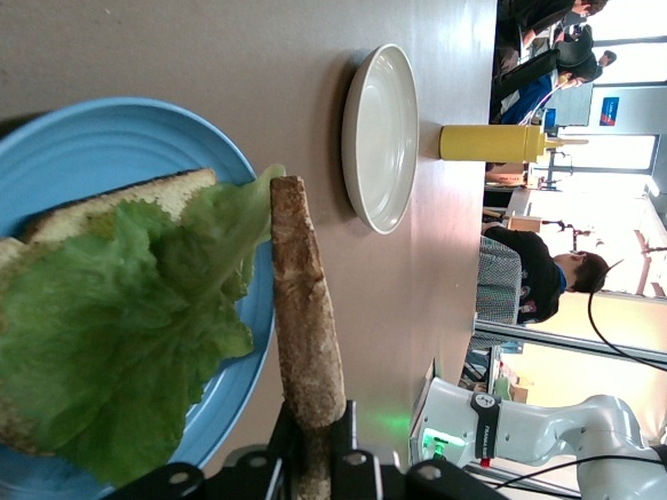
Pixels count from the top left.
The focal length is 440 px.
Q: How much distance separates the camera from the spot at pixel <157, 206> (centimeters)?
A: About 22.1 cm from the camera.
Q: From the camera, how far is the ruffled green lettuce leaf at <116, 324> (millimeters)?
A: The depth is 195 mm.
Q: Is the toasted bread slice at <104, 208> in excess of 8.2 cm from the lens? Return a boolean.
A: true
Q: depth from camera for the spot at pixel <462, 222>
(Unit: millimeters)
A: Around 1143 mm.
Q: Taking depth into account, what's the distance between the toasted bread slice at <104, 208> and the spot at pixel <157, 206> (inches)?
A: They're about 1.1 in apart.
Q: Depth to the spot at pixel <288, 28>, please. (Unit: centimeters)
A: I'd say 33.4 cm.
